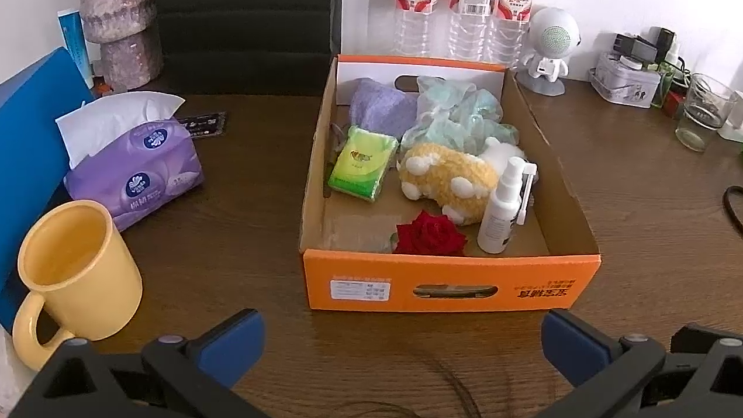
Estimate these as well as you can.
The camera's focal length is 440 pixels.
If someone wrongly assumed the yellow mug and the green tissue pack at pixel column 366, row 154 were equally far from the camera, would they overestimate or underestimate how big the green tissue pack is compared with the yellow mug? Underestimate.
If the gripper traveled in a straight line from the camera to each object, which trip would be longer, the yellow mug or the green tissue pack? The green tissue pack.
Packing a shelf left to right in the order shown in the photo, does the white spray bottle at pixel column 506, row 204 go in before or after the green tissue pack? After.
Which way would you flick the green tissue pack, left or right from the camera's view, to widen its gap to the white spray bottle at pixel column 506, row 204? Left.
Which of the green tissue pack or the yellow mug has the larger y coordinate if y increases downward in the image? The yellow mug.
